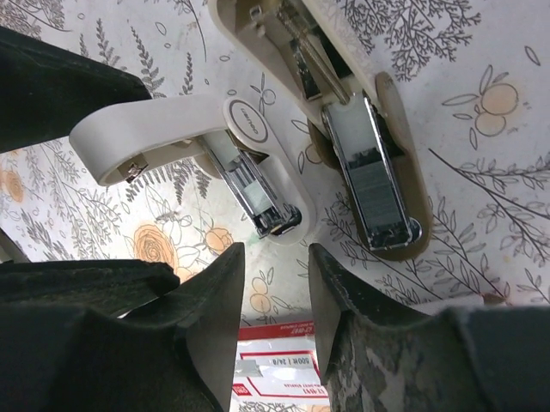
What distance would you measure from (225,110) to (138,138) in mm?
45

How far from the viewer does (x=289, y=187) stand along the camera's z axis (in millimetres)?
144

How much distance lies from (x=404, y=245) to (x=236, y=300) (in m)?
0.062

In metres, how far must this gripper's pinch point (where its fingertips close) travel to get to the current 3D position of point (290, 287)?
0.025

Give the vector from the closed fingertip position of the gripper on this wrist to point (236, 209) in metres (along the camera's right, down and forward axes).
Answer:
(-0.020, -0.019, 0.020)

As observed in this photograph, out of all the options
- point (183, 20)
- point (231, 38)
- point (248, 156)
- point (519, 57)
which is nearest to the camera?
point (231, 38)

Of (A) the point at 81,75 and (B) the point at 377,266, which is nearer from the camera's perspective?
(A) the point at 81,75

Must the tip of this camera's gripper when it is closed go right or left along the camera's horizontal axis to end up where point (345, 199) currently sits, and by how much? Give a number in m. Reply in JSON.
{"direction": "right", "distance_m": 0.029}

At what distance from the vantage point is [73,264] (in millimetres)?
70

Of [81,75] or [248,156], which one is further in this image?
[248,156]

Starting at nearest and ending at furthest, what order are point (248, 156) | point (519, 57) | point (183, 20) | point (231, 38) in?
point (231, 38)
point (519, 57)
point (248, 156)
point (183, 20)

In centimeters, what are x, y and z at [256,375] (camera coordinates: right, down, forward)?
(-1.0, 8.0, 16.2)

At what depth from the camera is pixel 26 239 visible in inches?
11.77

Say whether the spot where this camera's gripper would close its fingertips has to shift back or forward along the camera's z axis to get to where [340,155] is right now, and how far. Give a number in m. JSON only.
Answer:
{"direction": "back", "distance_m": 0.034}

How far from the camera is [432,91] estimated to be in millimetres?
115

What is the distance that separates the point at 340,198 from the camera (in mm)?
140

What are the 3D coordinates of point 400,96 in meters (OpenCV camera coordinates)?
(0.044, -0.041, 0.120)

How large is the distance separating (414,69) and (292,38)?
53 mm

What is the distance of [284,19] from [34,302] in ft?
0.262

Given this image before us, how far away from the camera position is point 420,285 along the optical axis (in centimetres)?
13.2

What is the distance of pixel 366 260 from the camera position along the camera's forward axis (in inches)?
5.54

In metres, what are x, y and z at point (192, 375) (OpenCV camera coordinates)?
(-0.016, 0.031, 0.063)

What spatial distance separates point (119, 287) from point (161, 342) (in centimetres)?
3.2

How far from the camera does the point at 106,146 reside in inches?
3.60

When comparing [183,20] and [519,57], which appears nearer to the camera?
[519,57]

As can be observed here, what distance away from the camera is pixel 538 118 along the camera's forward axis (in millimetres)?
102

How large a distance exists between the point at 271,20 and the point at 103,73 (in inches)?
2.15
